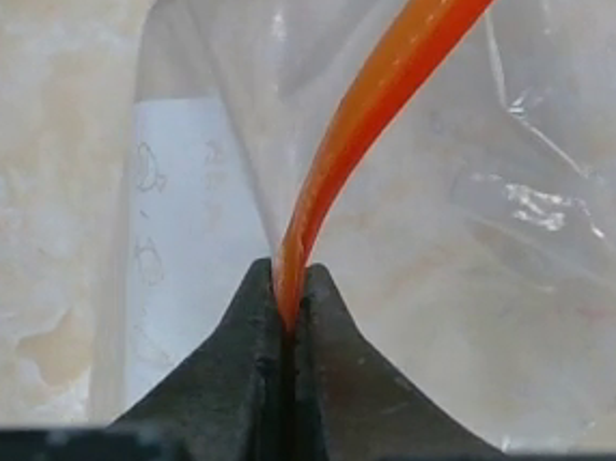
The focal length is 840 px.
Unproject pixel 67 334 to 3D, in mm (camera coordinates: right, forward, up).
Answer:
(-105, 367, -45)

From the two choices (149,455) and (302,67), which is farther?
(302,67)

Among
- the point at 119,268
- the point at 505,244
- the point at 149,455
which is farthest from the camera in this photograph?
the point at 119,268

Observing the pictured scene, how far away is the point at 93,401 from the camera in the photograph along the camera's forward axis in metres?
0.363

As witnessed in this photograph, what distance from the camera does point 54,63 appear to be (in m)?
0.380

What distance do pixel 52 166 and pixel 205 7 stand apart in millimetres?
99

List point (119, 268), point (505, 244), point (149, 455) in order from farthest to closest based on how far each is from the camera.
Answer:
point (119, 268), point (505, 244), point (149, 455)

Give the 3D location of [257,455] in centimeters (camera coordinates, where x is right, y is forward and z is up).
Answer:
(-0.5, 7.6, -2.0)

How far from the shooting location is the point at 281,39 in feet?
1.174

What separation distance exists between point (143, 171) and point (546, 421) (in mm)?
194

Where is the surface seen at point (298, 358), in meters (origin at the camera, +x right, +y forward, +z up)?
(-0.001, 0.104, -0.016)

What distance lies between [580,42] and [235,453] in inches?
12.31

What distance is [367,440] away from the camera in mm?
79

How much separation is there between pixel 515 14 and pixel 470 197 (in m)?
0.080

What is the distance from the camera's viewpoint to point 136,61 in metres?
0.374

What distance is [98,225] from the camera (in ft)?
1.214

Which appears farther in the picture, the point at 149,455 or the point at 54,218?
the point at 54,218

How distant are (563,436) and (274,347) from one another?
0.844 ft

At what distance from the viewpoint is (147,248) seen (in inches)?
14.13

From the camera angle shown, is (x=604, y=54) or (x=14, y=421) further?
(x=14, y=421)

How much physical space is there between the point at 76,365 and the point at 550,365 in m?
0.197

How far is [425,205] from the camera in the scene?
34.9 cm

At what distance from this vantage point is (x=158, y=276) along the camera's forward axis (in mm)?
357
